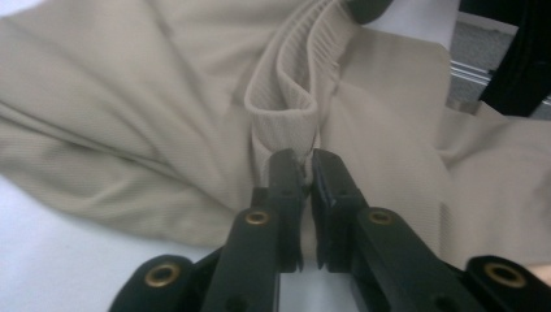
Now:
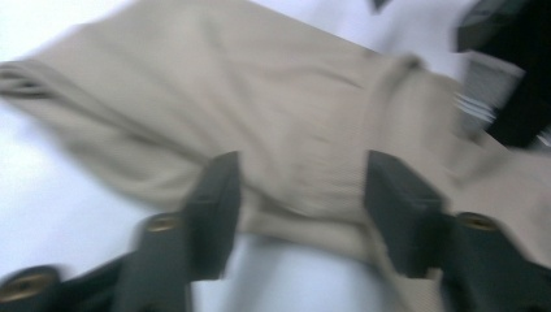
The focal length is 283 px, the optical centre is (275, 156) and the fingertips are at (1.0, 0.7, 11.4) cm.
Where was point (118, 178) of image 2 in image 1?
[59, 197]
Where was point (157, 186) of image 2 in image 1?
[103, 201]
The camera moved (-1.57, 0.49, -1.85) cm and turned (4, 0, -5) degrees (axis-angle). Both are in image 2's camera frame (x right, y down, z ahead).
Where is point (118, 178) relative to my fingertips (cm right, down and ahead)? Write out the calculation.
Same point in image 1: (59, 197)
Lens distortion: small
With the camera's turn undone = (59, 197) rotated by (-4, 0, 5) degrees = (53, 198)
Parallax in x = 53 - 118 = -65 px
Pixels from centre = 53 - 275 = -222 px
Depth = (focal length * move right - pixels from centre * move ahead) / parallax = (283 * (-1.57) - (-222) * (-1.85)) / (-65) = (-444.31 - 410.7) / (-65) = -855.01 / (-65) = 13.2 cm
Right of the camera = (x - centre x) * depth / focal length = (118 - 275) * 13.2 / 283 = -7.3 cm
Down from the camera = (y - centre y) * depth / focal length = (178 - 156) * 13.2 / 283 = 1.0 cm
From the fingertips = (right, down, depth) - fingertips = (-7.3, 1.0, 13.2) - (1.0, 0.7, 11.4) = (-8.3, 0.3, 1.8) cm
Would closing now pinch that exact spot? no
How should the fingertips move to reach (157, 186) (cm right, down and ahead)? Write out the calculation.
Same point in image 1: (103, 201)
Lens distortion: small
With the camera's turn undone = (103, 201) rotated by (-4, 0, 5) degrees = (97, 206)
Parallax in x = 97 - 157 = -60 px
Pixels from centre = 97 - 275 = -178 px
Depth = (focal length * move right - pixels from centre * move ahead) / parallax = (283 * (-1.57) - (-178) * (-1.85)) / (-60) = (-444.31 - 329.3) / (-60) = -773.61 / (-60) = 12.9 cm
Right of the camera = (x - centre x) * depth / focal length = (157 - 275) * 12.9 / 283 = -5.4 cm
Down from the camera = (y - centre y) * depth / focal length = (186 - 156) * 12.9 / 283 = 1.4 cm
From the fingertips = (right, down, depth) - fingertips = (-5.4, 1.4, 12.9) - (1.0, 0.7, 11.4) = (-6.4, 0.7, 1.5) cm
Would closing now pinch that exact spot? no
